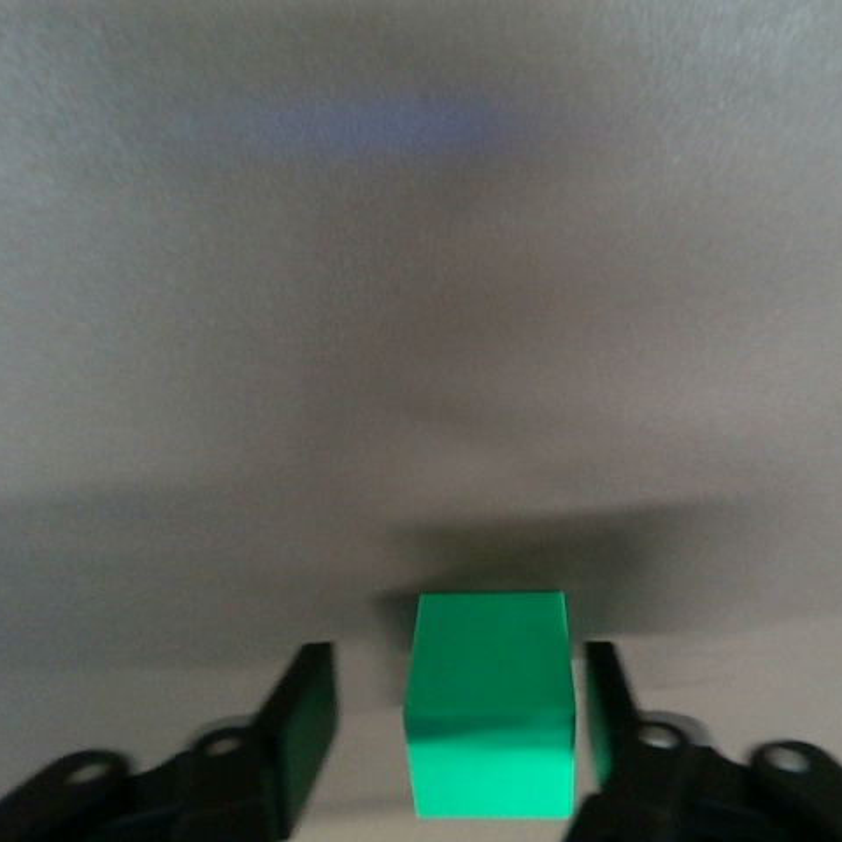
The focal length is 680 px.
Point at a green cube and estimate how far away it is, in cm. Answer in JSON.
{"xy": [492, 700], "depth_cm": 14.1}
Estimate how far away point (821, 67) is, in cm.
11.3
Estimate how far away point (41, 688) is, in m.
0.184
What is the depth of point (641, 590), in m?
0.167
